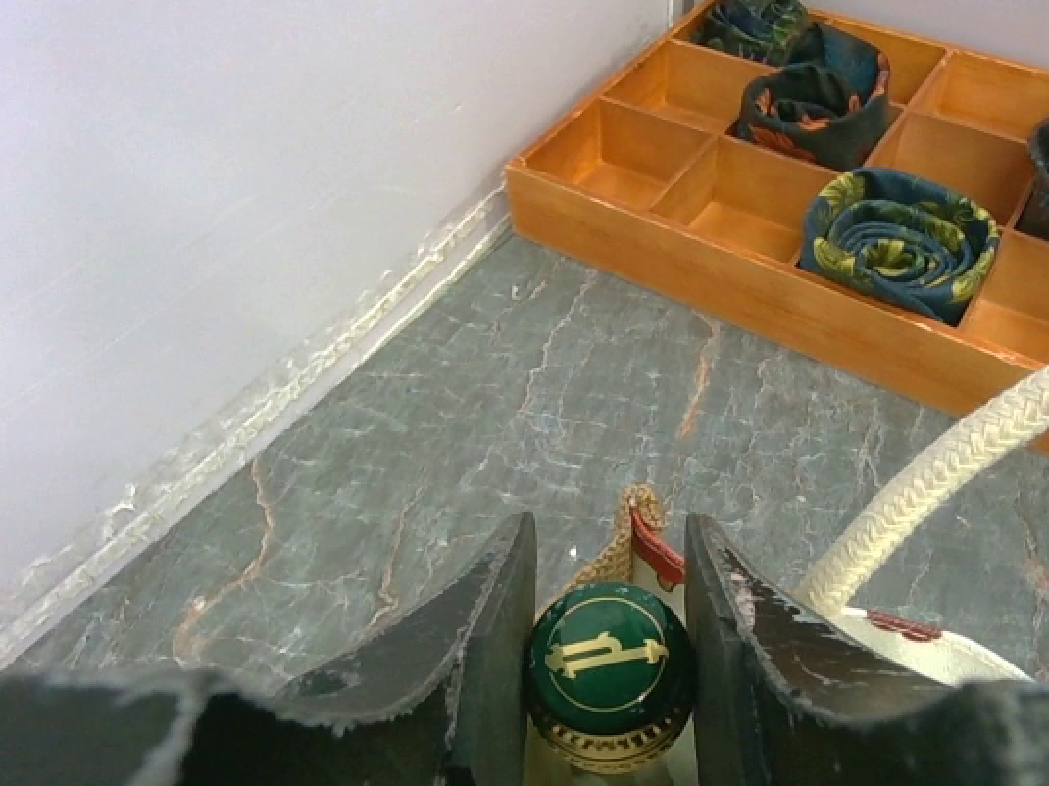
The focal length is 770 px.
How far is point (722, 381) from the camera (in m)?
0.394
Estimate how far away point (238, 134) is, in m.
0.305
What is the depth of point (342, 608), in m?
0.321
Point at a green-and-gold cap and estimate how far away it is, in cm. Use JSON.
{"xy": [608, 659], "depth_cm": 10.8}
